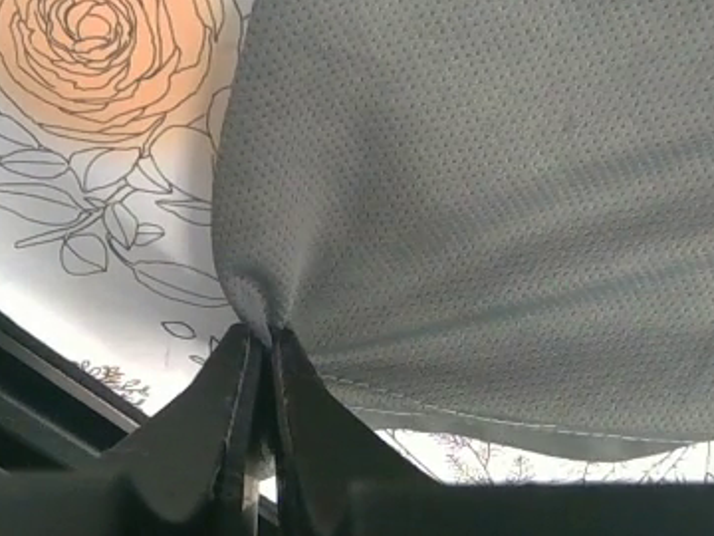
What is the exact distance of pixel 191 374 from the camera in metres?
0.154

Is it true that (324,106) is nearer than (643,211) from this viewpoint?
Yes

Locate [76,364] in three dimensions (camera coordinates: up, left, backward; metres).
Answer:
(-0.019, 0.056, -0.149)

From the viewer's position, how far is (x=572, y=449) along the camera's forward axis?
17.7 cm

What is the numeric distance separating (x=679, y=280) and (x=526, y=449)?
0.162 ft

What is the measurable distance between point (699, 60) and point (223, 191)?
7.8cm

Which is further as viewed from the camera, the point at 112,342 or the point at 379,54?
the point at 112,342

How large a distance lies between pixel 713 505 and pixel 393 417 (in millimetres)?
132

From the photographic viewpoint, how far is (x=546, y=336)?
155mm

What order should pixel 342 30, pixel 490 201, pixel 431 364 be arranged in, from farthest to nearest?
pixel 431 364
pixel 490 201
pixel 342 30

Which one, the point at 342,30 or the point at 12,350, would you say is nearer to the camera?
the point at 342,30

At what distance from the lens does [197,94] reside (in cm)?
11.9

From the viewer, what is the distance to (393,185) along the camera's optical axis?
5.17 inches

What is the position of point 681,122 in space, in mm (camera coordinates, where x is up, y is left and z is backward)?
(24, -53, -134)

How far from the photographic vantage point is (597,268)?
0.148 meters

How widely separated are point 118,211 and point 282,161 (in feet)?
0.099

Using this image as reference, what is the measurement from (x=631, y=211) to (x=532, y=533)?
0.119 metres

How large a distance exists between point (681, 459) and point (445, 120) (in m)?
0.106

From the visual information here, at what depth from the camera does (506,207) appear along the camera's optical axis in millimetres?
137

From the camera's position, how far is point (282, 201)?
0.422 feet

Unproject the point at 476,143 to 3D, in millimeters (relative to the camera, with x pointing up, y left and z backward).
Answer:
(20, -19, -130)

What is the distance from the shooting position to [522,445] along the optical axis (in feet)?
0.573

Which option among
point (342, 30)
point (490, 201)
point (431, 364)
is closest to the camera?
point (342, 30)
